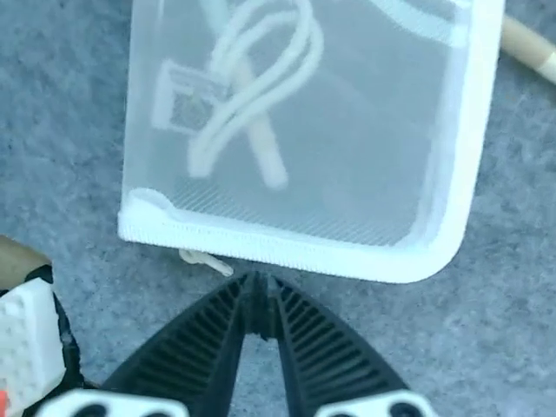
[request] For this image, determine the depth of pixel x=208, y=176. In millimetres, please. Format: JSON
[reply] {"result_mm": 186}
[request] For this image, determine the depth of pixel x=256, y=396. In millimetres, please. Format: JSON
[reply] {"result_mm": 199}
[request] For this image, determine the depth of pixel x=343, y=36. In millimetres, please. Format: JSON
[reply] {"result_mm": 173}
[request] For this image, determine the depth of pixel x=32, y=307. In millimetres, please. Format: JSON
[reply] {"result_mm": 190}
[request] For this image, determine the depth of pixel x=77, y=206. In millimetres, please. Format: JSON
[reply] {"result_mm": 196}
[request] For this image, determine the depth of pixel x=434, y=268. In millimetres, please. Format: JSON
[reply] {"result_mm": 137}
